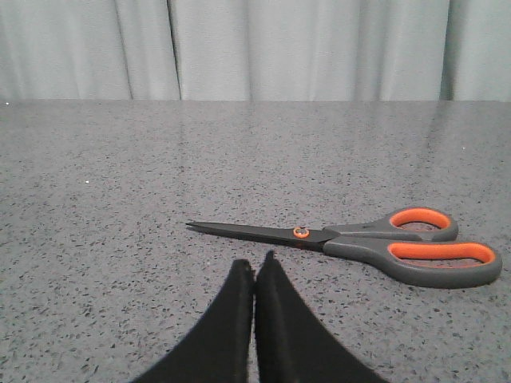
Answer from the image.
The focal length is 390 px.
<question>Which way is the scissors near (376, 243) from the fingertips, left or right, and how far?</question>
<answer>8 centimeters to the right, approximately.</answer>
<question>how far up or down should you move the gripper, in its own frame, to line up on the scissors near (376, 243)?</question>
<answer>Shift 6 centimeters down.</answer>
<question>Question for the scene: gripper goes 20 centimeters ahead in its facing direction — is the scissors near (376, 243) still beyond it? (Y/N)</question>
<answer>N</answer>
